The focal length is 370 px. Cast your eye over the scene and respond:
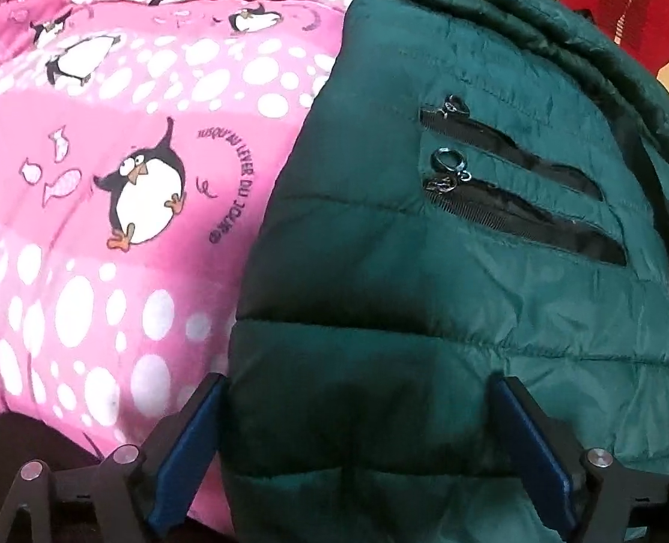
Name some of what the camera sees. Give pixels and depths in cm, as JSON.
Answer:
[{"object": "pink penguin blanket", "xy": [84, 153], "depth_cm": 13.5}]

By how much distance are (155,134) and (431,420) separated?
0.15 m

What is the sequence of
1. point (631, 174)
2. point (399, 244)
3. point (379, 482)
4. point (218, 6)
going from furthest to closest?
point (218, 6) → point (631, 174) → point (399, 244) → point (379, 482)

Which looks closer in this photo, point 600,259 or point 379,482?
point 379,482

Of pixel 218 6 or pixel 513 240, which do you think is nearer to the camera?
pixel 513 240

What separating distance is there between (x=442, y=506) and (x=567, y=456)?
45 mm

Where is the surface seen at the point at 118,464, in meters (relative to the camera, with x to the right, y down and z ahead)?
(-0.050, 0.043, 0.066)

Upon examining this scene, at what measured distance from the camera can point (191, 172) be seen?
0.441 ft

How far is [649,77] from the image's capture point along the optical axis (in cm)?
22.4

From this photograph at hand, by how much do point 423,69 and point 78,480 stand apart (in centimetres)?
20.8

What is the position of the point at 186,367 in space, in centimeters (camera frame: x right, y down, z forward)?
(-4.9, 3.1, 11.2)

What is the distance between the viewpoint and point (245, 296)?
0.11 m

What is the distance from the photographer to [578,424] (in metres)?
0.10

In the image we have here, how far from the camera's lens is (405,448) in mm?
96

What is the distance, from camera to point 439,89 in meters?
0.16

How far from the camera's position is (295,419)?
0.10m

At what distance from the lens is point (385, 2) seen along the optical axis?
19.8 centimetres

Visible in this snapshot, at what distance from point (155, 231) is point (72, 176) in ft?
0.19
